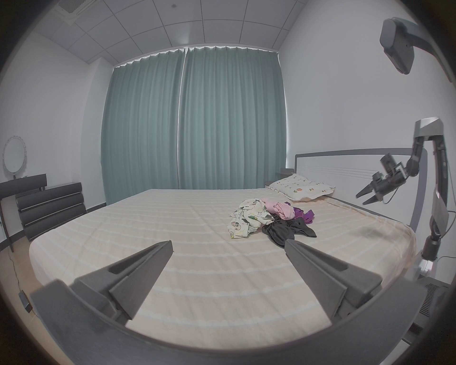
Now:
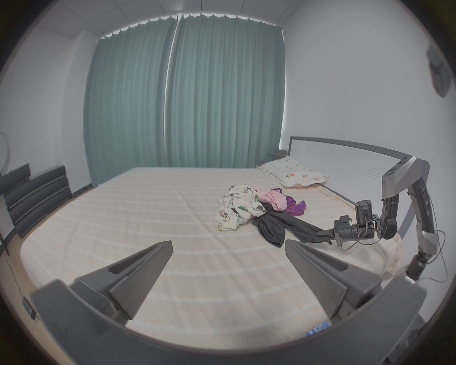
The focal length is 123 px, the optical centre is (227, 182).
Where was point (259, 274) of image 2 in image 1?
[270, 272]
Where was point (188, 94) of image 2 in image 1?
[199, 123]
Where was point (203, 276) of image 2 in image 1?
[216, 274]
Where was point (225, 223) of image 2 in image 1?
[237, 231]
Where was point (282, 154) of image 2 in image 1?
[289, 172]
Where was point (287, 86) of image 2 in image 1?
[287, 108]
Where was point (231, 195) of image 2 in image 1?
[242, 208]
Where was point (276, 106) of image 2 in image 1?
[279, 128]
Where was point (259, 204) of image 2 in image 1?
[268, 214]
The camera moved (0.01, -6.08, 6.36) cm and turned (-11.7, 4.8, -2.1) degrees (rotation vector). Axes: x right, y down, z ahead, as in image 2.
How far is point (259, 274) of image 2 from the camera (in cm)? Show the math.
Same point in image 1: (270, 272)
Lens distortion: too large to triangulate
Depth by eye ≈ 29.5 cm
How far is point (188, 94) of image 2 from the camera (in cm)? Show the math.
Same point in image 1: (199, 123)
Lens distortion: too large to triangulate
Depth by eye ≈ 139.8 cm
